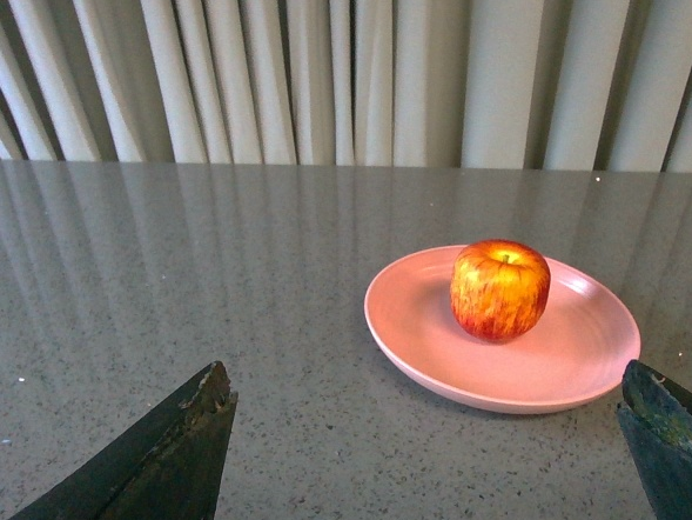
Is the apple at (499,285) positioned to the left or right of the gripper in this frame?
Answer:
Right.
What is the forward (approach-axis) distance from the jaw tips to the plate at (570,359)?
Answer:
17.5 centimeters.
Is the gripper going to be short of the apple at (499,285) even after moving 10 centimeters in the direction it points?
Answer:
Yes.
Should you shift left or right to be lined up with the plate at (570,359)?
Answer:
Right.
